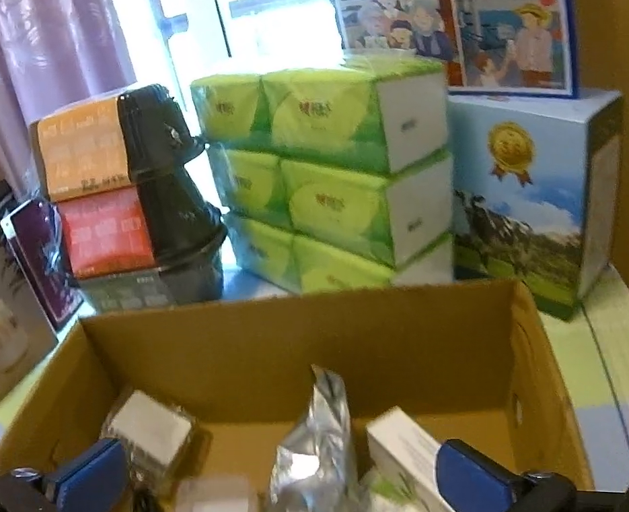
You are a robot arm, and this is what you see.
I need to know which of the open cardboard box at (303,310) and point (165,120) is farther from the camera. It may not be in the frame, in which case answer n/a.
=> point (165,120)
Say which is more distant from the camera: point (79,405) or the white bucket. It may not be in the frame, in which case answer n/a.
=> n/a
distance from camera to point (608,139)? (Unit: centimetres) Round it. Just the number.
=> 40
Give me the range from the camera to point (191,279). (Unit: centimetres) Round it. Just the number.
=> 53
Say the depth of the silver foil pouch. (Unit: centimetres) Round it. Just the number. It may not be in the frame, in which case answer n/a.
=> 29
